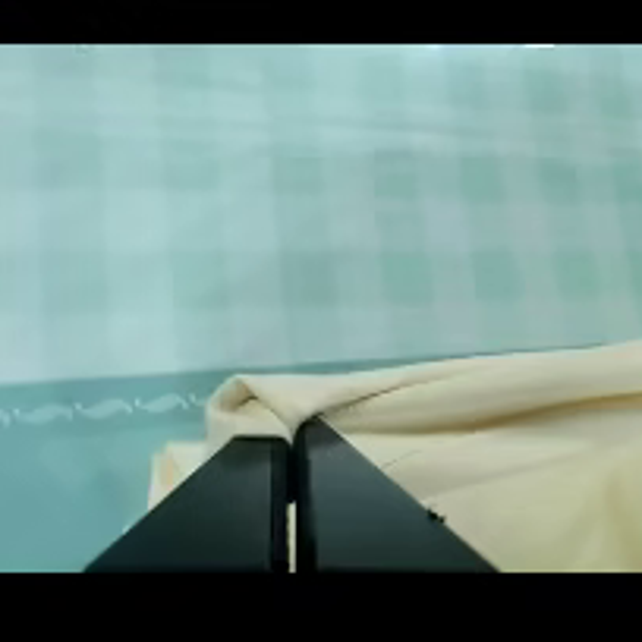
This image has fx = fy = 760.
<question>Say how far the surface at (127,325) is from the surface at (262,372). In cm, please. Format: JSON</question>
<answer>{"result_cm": 9.1}</answer>
